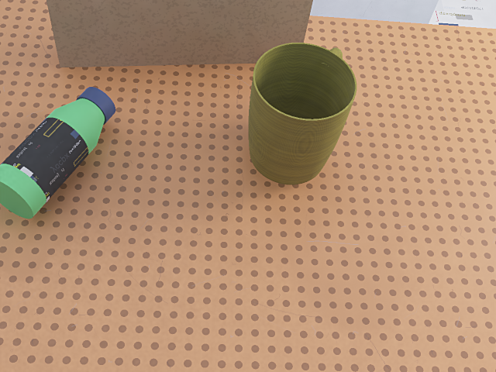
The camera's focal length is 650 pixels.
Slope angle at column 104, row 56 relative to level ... 90 degrees
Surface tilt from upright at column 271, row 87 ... 3 degrees
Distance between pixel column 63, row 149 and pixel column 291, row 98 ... 7.5 inches
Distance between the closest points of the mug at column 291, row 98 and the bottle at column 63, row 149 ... 4.3 inches
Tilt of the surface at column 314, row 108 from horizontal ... 84 degrees
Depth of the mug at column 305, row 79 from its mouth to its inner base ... 3.4 inches
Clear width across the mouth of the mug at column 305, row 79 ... 2.9 inches
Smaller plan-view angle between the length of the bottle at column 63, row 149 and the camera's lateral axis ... 61 degrees
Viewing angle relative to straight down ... 34 degrees
